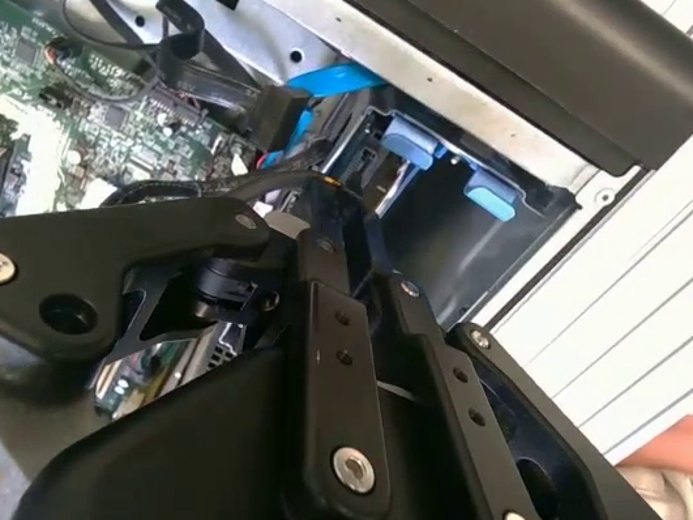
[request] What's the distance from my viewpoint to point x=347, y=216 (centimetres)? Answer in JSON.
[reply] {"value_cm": 15.7}
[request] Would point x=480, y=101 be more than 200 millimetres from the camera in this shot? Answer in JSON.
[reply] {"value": false}
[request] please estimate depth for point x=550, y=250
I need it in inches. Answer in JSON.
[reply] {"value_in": 6.4}
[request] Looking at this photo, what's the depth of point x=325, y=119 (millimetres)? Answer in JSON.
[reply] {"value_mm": 197}
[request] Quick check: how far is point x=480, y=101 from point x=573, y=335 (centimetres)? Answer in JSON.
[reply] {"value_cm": 29.2}
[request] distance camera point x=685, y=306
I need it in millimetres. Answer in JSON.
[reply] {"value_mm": 362}
